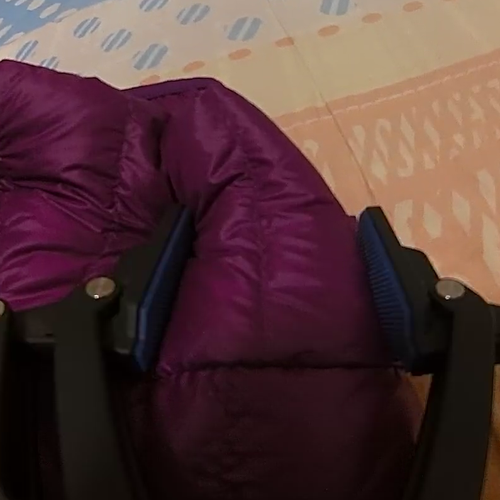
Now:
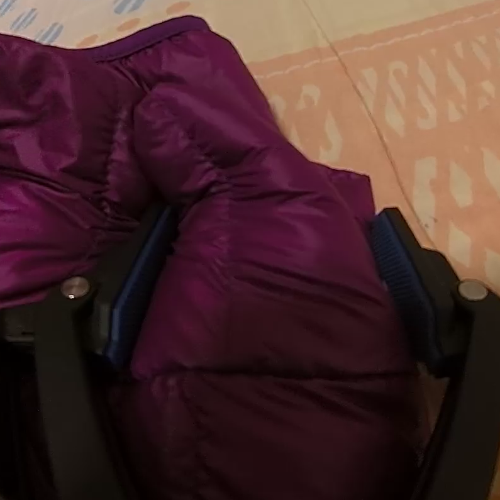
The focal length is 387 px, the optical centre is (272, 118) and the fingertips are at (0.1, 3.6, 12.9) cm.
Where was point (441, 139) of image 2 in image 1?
[417, 185]
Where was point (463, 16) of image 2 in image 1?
[442, 76]
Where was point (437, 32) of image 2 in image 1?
[418, 91]
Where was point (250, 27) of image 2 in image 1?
[258, 88]
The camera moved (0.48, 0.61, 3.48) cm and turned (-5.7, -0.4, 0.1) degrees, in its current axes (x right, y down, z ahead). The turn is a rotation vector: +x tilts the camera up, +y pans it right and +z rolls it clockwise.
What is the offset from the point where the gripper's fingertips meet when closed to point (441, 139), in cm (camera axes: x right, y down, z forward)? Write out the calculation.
Same point in image 1: (417, 185)
Lens distortion: significant, but it mostly cancels in the depth
Without the rotation = (417, 185) rotated by (5.7, 0.4, -0.1) degrees = (418, 146)
Disparity in x = 418 − 441 = -23 px
Pixels from centre = 418 − 272 = 146 px
Depth = (focal length × move right − pixels from centre × move ahead) ÷ disparity = (387 × 0.48 − 146 × 3.48) ÷ (-23) = (185.76 − 508.08) ÷ (-23) = -322.32 ÷ (-23) = 14.0 cm
Right of the camera ≈ 6.6 cm
Down from the camera ≈ 0.9 cm
Offset = (right, down, depth) − fingertips = (6.6, 0.9, 14.0) − (0.1, 3.6, 12.9) = (6.5, -2.7, 1.1) cm
Between the fingers? no
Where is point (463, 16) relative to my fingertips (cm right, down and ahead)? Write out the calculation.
Same point in image 1: (442, 76)
Lens distortion: too large to triangulate
Depth by eye ≈ 17.8 cm
Right of the camera ≈ 10.0 cm
Down from the camera ≈ -5.3 cm
Offset = (right, down, depth) − fingertips = (10.0, -5.3, 17.8) − (0.1, 3.6, 12.9) = (9.9, -8.9, 4.9) cm
Between the fingers? no
